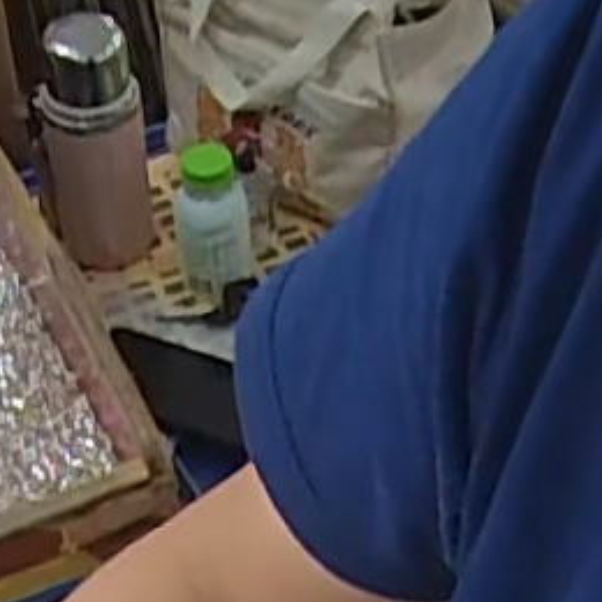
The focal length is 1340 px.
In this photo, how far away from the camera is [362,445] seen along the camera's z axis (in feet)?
1.147

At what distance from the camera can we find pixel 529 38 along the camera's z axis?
301mm

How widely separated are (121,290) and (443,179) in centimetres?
82.5

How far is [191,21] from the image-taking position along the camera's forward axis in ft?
3.636

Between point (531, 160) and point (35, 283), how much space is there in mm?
418

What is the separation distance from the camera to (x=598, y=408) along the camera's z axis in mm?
275

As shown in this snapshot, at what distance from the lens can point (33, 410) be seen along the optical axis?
61.6cm

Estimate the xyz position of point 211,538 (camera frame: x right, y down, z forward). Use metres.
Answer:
(-0.029, 0.078, 0.438)

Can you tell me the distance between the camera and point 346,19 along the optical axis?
1025 mm

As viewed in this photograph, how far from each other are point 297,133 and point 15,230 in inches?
16.74

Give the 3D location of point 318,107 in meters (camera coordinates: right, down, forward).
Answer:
(0.012, -0.146, 1.042)

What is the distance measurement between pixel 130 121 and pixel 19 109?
23.7 cm

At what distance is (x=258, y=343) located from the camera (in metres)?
0.396

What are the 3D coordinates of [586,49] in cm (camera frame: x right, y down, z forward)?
(5.8, -5.1, 28.3)

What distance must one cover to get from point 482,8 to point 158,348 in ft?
1.201

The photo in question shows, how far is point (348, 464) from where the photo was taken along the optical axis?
355 millimetres

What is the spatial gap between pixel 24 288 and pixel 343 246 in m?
0.330

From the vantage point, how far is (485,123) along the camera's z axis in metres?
0.307
